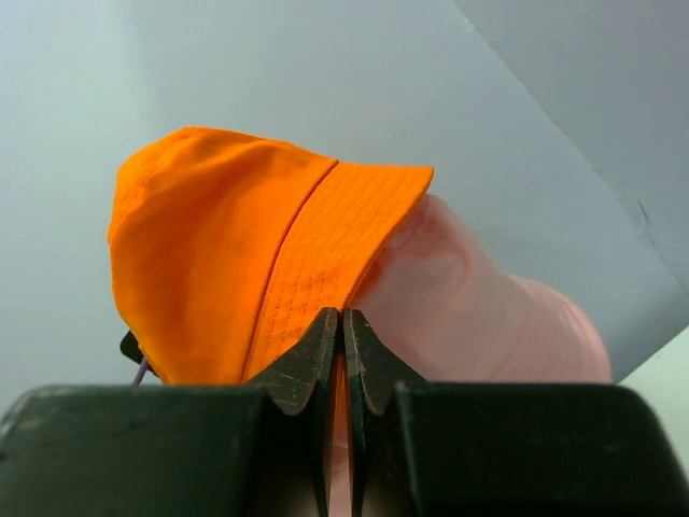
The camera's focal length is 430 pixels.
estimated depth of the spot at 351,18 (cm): 51.4
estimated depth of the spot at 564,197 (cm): 57.1
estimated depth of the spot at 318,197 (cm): 17.6
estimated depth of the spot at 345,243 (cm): 15.9
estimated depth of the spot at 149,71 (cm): 51.7
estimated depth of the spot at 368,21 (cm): 51.6
